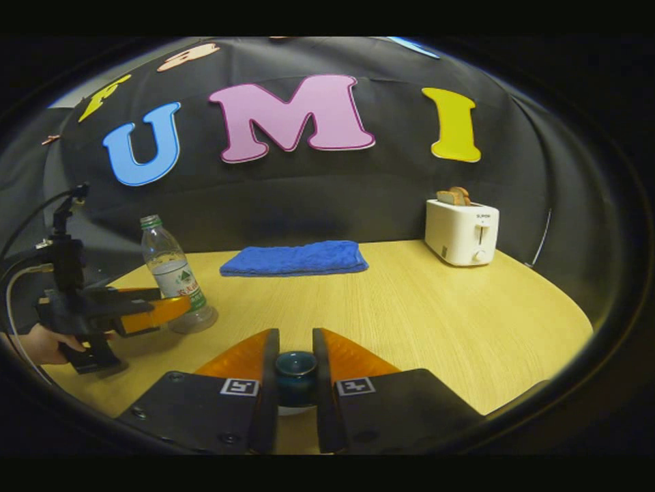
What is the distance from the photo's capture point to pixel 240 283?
46.8 centimetres

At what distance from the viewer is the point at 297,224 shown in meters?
0.62

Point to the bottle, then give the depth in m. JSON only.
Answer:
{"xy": [172, 270], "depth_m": 0.260}

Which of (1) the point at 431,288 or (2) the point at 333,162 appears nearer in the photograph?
(1) the point at 431,288

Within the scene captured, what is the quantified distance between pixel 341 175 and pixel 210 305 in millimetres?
476

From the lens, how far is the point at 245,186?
556 millimetres

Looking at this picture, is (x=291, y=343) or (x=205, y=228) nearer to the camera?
(x=291, y=343)

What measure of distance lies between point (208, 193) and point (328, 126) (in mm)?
403

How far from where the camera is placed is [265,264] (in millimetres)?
525

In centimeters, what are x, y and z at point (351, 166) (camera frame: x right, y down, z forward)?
(6.9, -24.0, 54.5)

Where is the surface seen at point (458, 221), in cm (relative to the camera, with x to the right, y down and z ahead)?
(28.6, -6.0, 40.7)

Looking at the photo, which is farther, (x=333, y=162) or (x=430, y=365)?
(x=333, y=162)

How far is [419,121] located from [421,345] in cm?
60.1

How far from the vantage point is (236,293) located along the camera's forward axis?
421 millimetres

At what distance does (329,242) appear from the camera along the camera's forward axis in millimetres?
634

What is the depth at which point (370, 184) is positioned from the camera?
57.2 cm

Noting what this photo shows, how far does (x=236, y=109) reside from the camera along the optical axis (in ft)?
1.45

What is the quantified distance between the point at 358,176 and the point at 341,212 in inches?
4.99
